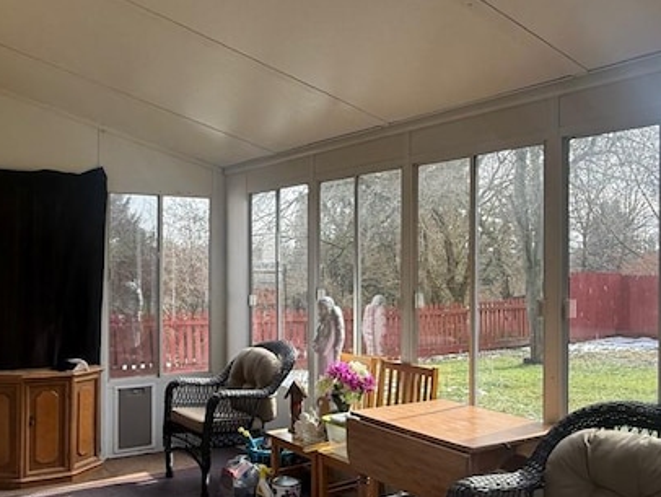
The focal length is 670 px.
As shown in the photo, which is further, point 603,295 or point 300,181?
point 300,181

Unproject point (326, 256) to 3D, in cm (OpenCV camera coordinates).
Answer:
(-3, 6, 455)

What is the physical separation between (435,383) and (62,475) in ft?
8.48

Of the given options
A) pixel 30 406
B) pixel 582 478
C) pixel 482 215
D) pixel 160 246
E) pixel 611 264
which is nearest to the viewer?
pixel 582 478

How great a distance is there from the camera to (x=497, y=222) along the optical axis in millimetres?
3413

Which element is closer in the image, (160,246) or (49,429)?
(49,429)

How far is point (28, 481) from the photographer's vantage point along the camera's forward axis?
4.22 metres

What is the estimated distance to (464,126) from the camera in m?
3.53

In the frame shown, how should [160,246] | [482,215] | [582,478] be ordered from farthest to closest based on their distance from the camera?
[160,246] > [482,215] > [582,478]

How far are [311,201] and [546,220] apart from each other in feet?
6.28

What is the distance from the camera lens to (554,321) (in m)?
3.03

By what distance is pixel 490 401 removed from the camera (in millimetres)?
3413

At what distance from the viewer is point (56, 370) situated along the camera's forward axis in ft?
14.6

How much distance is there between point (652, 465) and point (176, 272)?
3.86 meters

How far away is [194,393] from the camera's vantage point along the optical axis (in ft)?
15.4

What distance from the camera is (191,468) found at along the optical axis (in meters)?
4.69

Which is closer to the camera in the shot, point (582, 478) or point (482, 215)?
point (582, 478)

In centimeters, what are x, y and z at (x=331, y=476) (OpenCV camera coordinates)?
(0, 137, 403)

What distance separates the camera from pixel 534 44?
8.88 ft

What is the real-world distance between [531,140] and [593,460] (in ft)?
4.79

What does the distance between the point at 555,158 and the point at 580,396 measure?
105cm

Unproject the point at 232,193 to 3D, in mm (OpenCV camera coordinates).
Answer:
(-818, -457, 5512)

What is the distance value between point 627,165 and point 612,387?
916mm
